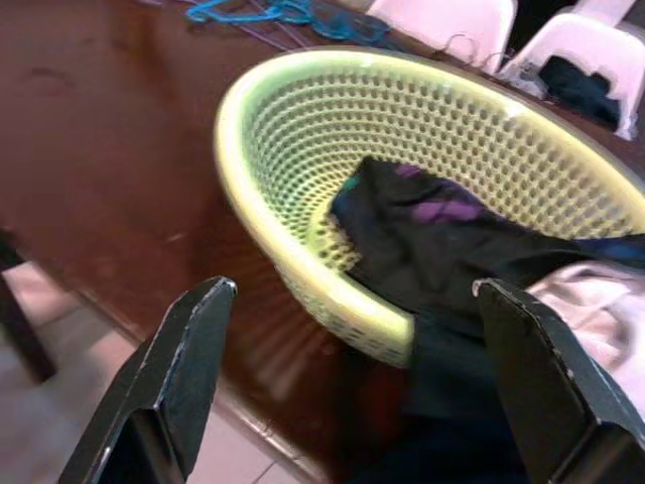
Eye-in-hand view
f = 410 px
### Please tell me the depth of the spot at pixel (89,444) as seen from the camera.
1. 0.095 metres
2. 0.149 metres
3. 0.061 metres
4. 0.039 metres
3. 0.061 metres

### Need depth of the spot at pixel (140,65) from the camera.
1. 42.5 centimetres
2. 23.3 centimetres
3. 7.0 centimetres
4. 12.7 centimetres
1. 42.5 centimetres

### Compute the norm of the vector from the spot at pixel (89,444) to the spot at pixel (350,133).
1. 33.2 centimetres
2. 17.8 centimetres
1. 33.2 centimetres

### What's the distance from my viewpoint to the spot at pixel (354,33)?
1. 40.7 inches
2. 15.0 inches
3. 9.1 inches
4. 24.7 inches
4. 24.7 inches

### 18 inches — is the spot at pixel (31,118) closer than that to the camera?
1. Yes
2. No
1. Yes

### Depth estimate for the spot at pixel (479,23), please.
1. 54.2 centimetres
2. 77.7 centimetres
2. 77.7 centimetres

